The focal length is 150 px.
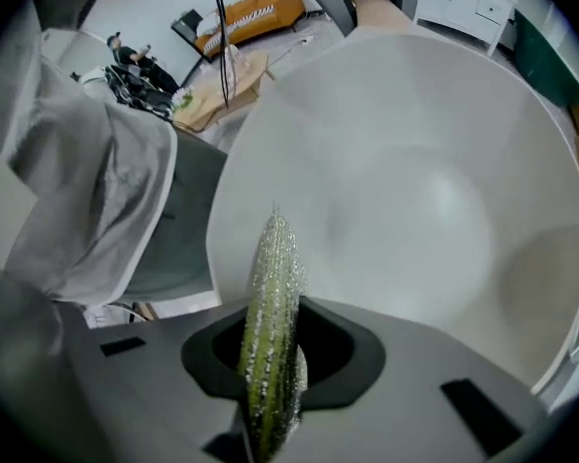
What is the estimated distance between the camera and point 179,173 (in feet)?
0.717

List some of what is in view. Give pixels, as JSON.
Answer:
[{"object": "green-and-silver scrubber", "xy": [272, 309]}]

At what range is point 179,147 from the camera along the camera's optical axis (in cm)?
22.2

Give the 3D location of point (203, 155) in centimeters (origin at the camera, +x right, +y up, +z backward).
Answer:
(-17.9, 15.6, -26.9)

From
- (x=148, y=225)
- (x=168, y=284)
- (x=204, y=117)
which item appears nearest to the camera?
(x=148, y=225)

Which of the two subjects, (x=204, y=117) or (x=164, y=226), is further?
(x=204, y=117)

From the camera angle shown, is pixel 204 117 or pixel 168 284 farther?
pixel 204 117

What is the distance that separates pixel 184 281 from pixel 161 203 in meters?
0.146

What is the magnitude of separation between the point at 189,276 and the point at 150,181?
17.8 cm

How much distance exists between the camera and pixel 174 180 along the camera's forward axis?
0.691 ft

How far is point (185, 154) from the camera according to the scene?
0.763 feet

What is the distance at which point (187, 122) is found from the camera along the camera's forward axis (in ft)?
2.613

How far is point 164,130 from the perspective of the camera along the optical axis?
0.667ft

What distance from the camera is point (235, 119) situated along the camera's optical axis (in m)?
0.993

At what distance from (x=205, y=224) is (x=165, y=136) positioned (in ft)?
0.609

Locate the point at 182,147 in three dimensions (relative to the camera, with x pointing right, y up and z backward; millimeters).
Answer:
(-203, 157, -228)

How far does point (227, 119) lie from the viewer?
100.3cm

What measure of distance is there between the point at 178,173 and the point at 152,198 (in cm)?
6.3
